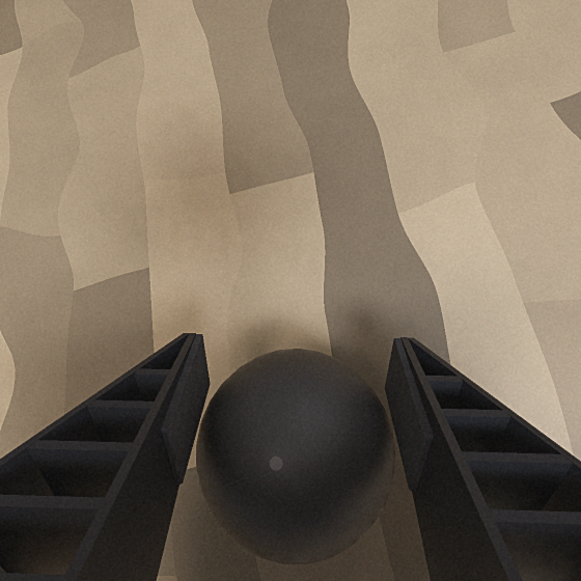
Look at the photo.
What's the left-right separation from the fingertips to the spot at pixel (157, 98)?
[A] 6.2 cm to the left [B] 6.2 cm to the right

[A] 6.2 cm to the left

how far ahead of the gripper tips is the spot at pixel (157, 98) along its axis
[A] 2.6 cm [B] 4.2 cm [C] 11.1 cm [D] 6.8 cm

[C] 11.1 cm

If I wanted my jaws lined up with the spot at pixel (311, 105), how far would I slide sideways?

0.4 cm to the right

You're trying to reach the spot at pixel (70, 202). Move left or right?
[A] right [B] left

[B] left

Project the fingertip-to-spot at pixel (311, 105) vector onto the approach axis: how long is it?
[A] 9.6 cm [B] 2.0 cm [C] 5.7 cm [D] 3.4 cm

[A] 9.6 cm

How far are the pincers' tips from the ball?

2.6 cm

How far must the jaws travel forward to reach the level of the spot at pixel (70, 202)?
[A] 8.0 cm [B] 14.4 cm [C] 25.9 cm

[A] 8.0 cm

